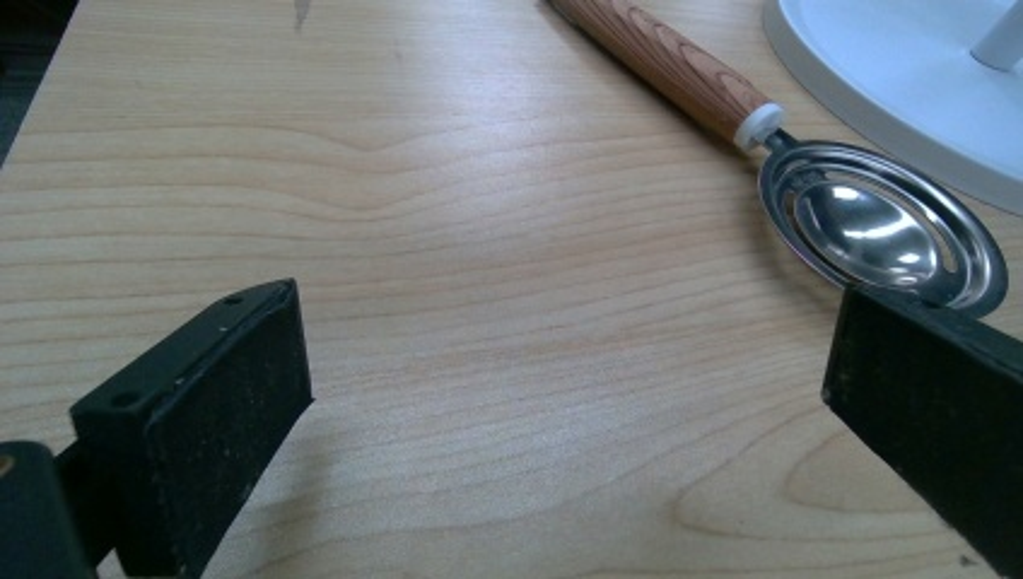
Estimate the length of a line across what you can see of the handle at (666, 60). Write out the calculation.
Physical span ≈ 1.9 cm
Endpoints: (651, 83), (682, 38)
Span in the image = sqrt((682 - 651)^2 + (83 - 38)^2) = 55 px
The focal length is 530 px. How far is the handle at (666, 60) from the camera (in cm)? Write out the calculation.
Depth = focal length * physical span / span in the image = 530 * 1.9 / 55 = 18.3 cm
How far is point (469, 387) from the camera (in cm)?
11.9
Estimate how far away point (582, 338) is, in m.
0.131
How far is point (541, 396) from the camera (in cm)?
12.0
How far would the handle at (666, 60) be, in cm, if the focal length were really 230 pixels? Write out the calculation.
Depth = focal length * physical span / span in the image = 230 * 1.9 / 55 = 7.9 cm
